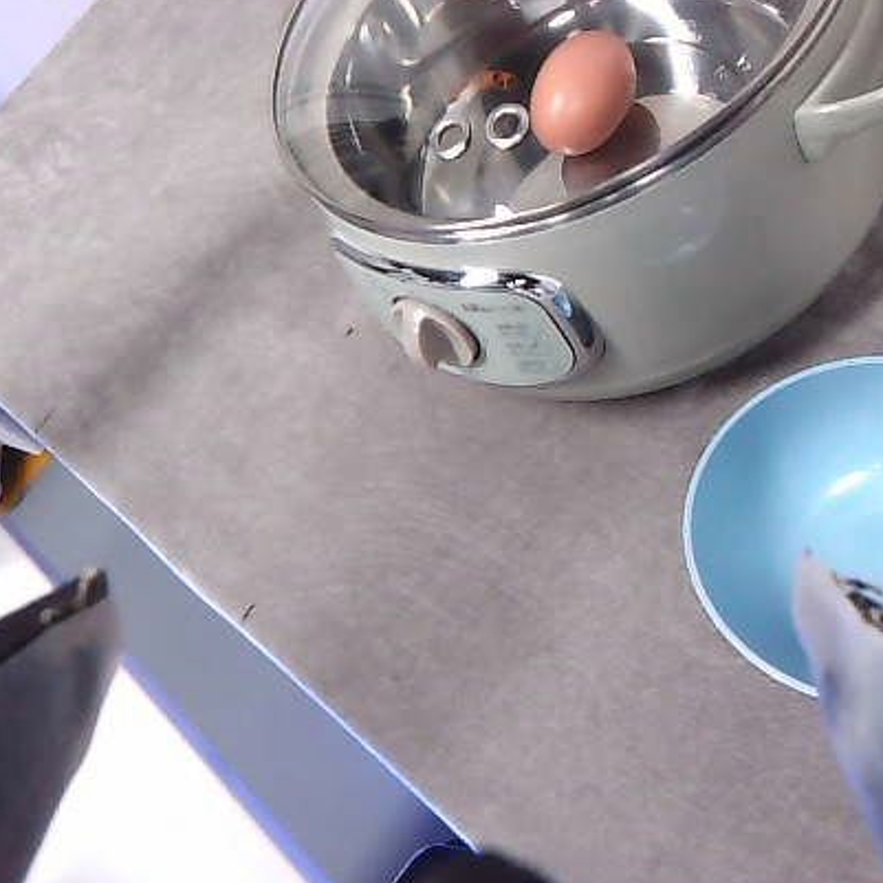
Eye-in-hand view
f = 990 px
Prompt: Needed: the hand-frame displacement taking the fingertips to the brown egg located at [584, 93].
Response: right by 5.1cm, up by 4.4cm, forward by 32.5cm

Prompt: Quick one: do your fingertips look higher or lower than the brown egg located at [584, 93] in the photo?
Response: lower

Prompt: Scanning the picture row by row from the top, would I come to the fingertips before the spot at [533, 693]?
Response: yes

